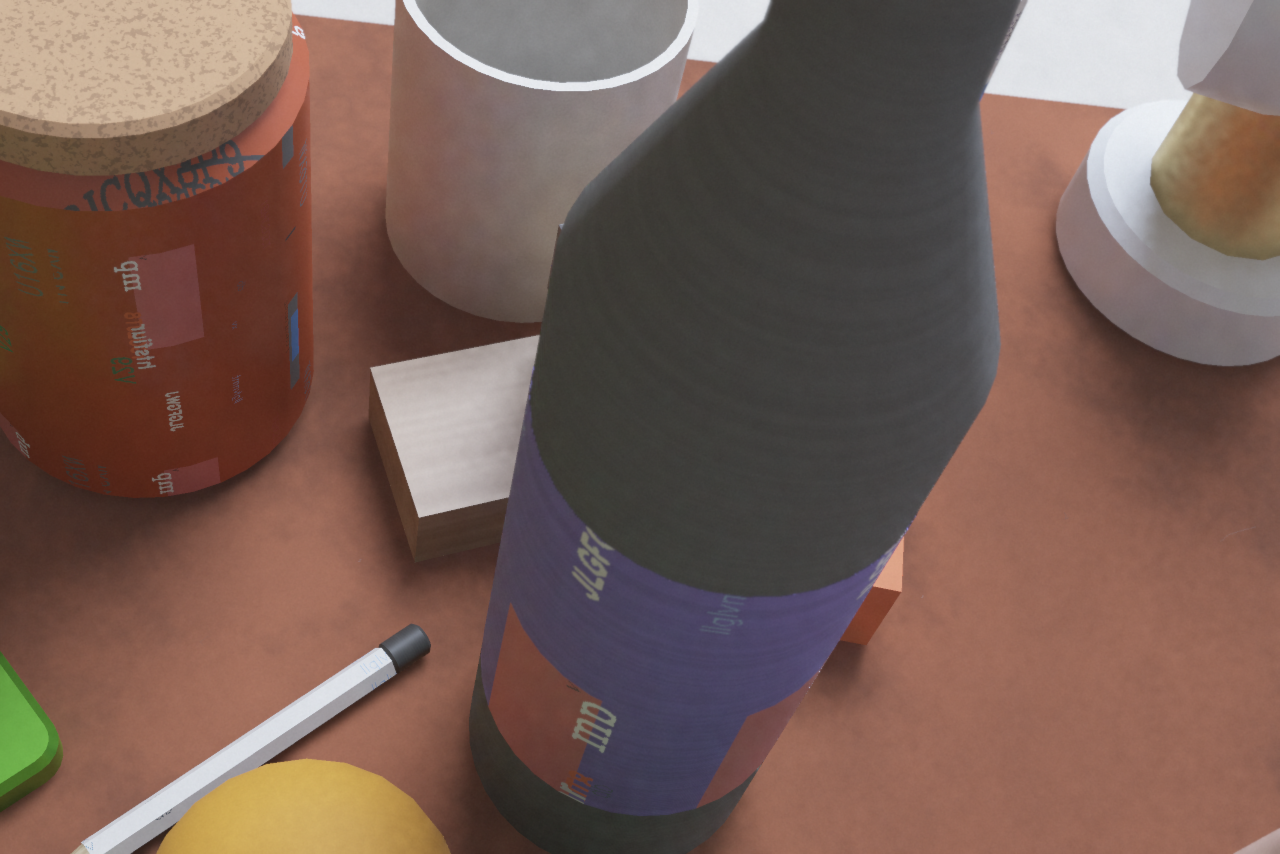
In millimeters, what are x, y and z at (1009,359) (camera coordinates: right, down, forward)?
(120, -22, 504)

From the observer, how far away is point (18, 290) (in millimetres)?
349

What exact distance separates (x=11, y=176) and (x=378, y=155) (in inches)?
7.70

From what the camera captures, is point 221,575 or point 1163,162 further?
point 1163,162

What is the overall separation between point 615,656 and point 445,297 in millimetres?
207

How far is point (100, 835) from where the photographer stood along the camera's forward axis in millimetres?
366

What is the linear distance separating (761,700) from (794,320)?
11.3cm

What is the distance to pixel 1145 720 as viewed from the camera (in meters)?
0.439

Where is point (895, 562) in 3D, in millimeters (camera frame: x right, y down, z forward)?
(68, 36, 415)

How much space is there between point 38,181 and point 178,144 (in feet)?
0.098

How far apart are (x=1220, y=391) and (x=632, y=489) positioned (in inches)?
12.75

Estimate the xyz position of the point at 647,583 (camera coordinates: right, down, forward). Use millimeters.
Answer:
(1, 27, 270)

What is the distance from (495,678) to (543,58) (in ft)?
0.737

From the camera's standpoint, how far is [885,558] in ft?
0.923

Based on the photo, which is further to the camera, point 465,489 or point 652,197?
point 465,489

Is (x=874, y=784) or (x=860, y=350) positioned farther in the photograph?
(x=874, y=784)

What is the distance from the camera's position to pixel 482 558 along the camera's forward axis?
0.433m

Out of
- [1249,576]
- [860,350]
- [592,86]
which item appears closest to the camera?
[860,350]

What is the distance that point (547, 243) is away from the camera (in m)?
0.449

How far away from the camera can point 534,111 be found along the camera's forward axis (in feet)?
1.327

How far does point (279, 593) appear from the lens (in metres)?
0.417

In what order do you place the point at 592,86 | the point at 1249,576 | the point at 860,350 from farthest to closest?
1. the point at 1249,576
2. the point at 592,86
3. the point at 860,350

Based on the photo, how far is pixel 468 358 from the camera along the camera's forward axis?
0.438 m
